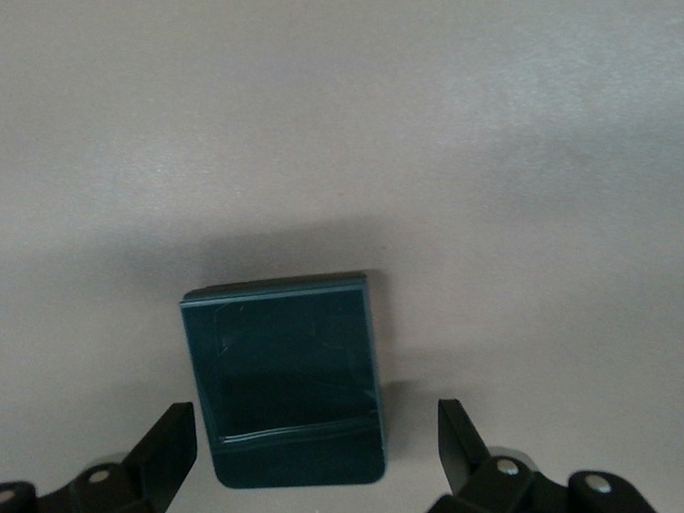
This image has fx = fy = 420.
the phone near x=285, y=375 left or right of hand = Left.
Image up/down needed from the gripper axis for the phone near x=285, y=375 = Up.
